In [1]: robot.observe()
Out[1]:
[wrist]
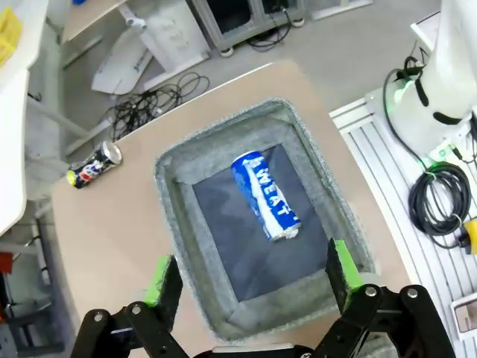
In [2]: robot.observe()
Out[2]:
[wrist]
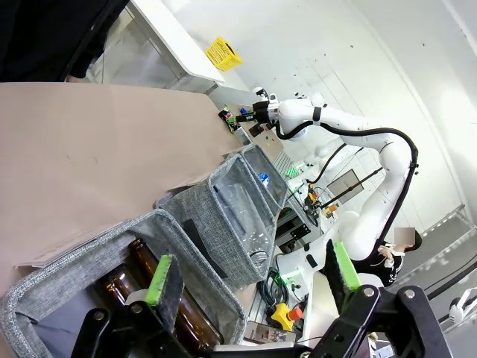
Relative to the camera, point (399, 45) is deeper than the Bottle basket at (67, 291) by 227 centimeters.
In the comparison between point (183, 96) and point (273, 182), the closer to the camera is point (183, 96).
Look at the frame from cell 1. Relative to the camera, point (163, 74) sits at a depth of 153 centimeters.
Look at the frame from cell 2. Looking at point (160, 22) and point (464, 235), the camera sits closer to point (160, 22).
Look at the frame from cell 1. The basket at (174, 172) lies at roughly 42 centimeters from the camera.
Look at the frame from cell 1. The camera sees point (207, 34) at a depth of 146 centimeters.
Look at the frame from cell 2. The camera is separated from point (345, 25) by 269 centimeters.
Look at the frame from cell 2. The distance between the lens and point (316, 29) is 280 centimeters.
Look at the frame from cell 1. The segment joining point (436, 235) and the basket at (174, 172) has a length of 52 centimeters.
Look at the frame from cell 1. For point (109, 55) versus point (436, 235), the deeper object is point (109, 55).
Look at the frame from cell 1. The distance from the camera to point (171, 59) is 145 centimeters.
